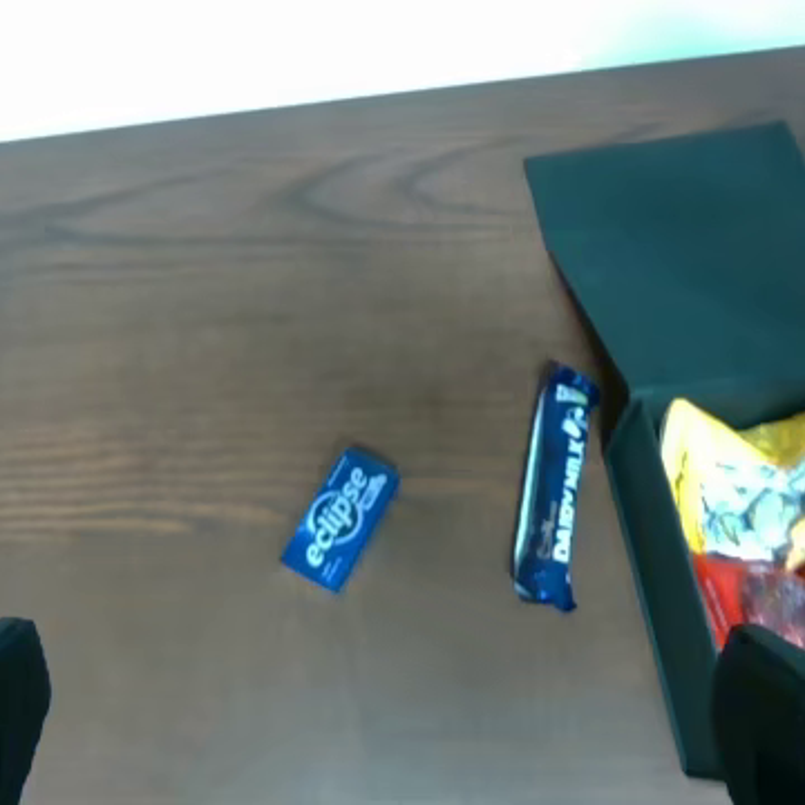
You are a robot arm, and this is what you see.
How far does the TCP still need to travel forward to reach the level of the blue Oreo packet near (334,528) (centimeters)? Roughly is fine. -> About 27 cm
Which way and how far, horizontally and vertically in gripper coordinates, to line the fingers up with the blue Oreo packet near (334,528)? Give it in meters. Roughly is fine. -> 0.02 m left, 0.18 m down
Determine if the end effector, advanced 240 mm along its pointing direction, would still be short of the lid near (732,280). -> Yes
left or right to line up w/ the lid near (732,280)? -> Right
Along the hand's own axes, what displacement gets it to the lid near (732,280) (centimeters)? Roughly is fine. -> 23 cm right, 6 cm down, 37 cm forward
